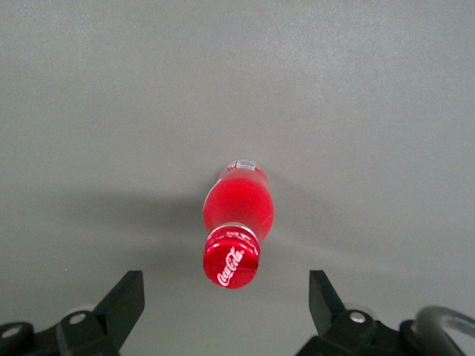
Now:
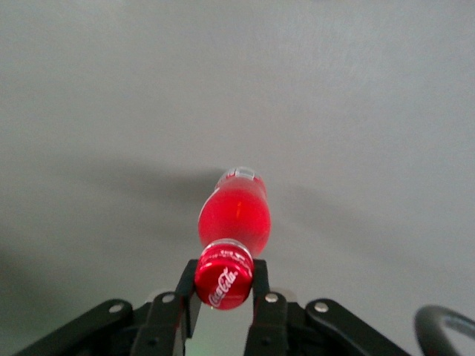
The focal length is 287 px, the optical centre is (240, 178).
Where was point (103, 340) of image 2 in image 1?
on the gripper
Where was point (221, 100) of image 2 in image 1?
[184, 64]
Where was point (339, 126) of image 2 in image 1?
[347, 84]
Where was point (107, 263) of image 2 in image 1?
[54, 305]
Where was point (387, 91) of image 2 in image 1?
[407, 30]
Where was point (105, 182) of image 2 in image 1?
[39, 192]
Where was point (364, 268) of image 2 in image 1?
[400, 276]
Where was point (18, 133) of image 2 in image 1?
out of view
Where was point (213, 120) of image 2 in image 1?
[176, 92]
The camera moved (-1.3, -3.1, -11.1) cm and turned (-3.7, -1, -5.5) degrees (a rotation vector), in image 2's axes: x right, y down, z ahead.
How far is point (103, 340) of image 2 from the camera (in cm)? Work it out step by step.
Same point in image 1: it moves with the camera, so can't triangulate
Depth ≈ 9.5 cm
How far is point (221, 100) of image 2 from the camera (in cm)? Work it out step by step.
Same point in image 1: (184, 64)
Lens distortion: small
Corrected for the turn = (184, 64) rotated by (3.7, 1, 5.5) degrees = (200, 38)
Shift in y = 38 − 100 = -62 px
Pixels from centre = 38 − 178 = -140 px
Depth = (focal length × move down − pixels from centre × move ahead) / shift = (287 × (-3.1) − (-140) × (-11.1)) / (-62) = (-889.7 − 1554) / (-62) = -2443.7 / (-62) = 39.4 cm
